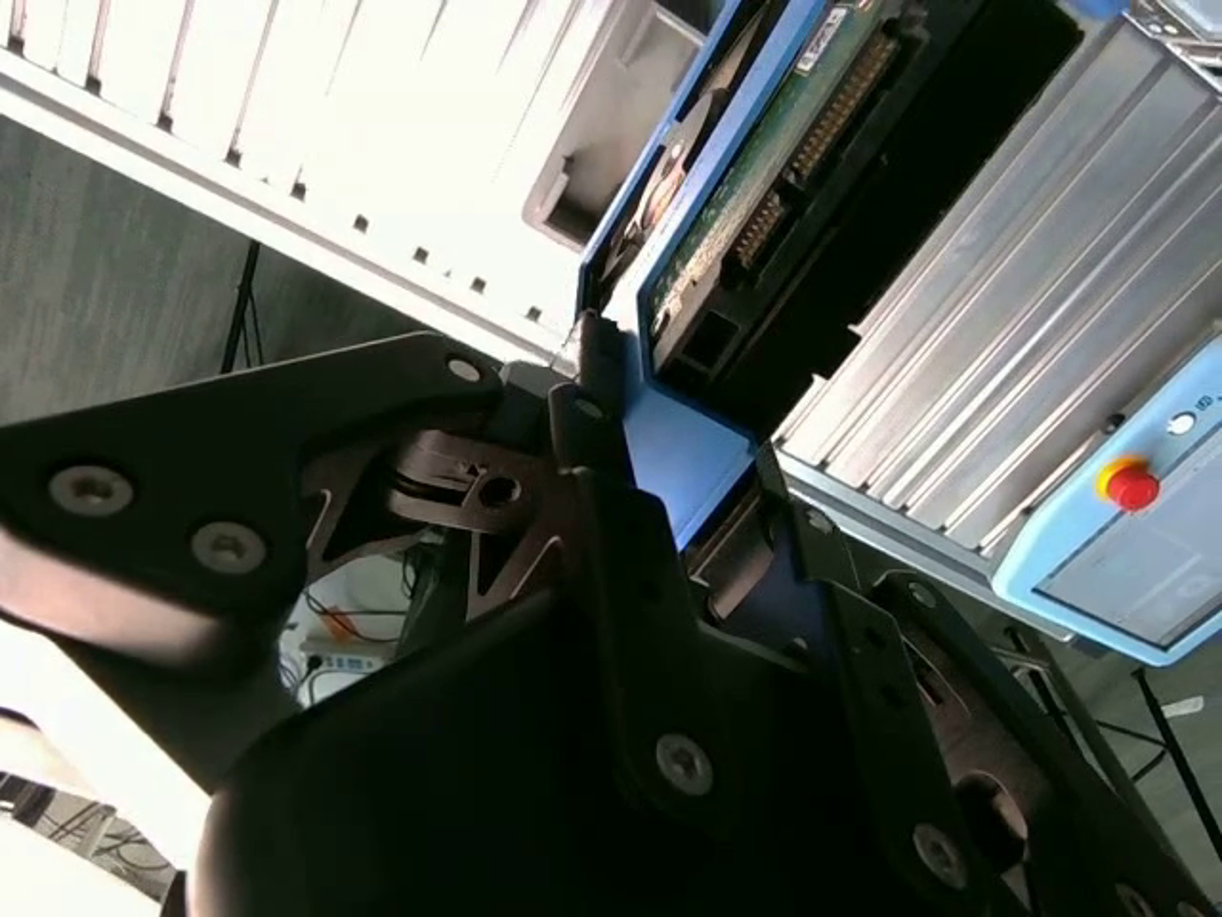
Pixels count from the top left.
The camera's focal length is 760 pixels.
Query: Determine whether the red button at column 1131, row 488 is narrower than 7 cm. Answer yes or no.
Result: Yes
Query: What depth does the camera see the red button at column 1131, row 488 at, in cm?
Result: Approximately 50 cm
